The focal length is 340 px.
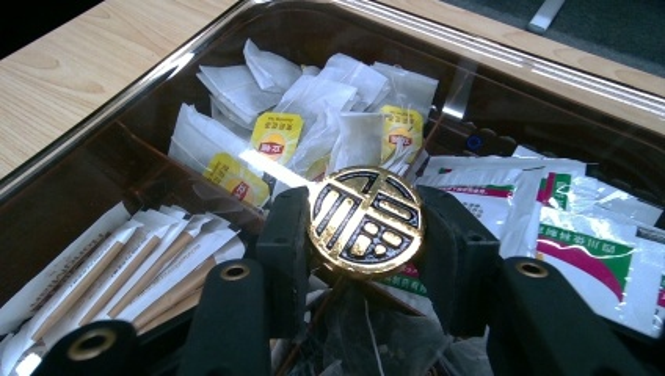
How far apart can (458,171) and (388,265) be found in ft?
0.388

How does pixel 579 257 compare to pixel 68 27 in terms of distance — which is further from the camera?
pixel 68 27

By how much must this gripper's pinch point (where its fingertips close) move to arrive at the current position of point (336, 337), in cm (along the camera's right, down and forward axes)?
(-0.7, 4.5, 0.5)

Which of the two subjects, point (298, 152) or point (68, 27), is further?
point (68, 27)

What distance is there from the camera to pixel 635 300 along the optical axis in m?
0.128

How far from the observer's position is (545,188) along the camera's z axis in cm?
15.0

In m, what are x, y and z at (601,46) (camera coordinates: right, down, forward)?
(1.053, -0.554, 1.322)

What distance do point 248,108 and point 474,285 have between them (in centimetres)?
14.2

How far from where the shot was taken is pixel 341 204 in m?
0.093

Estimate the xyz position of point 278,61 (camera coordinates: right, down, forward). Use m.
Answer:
(-0.032, -0.076, 0.205)

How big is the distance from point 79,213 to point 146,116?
0.053 m

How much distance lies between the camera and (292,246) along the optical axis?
0.072 meters

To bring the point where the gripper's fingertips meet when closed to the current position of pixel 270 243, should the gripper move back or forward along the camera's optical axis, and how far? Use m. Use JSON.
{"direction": "back", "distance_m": 0.039}

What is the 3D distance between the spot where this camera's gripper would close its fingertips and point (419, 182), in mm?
94

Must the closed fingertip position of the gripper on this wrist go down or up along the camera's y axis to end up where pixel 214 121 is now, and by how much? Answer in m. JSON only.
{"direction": "up", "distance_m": 0.039}

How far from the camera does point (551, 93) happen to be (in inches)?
6.45

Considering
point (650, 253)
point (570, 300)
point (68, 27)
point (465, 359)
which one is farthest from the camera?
point (68, 27)

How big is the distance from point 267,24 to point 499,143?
0.501 feet

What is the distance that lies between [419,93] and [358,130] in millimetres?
51

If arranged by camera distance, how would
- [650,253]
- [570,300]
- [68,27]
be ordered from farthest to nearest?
[68,27] → [650,253] → [570,300]

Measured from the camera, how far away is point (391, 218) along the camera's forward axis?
0.091 metres

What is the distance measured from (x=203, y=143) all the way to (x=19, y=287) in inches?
3.65

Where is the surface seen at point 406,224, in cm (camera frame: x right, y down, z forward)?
(2.0, 1.0, 8.9)

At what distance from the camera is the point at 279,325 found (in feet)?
0.248

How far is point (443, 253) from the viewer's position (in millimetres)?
80

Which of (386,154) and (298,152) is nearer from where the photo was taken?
(298,152)

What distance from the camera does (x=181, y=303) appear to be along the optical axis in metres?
0.129
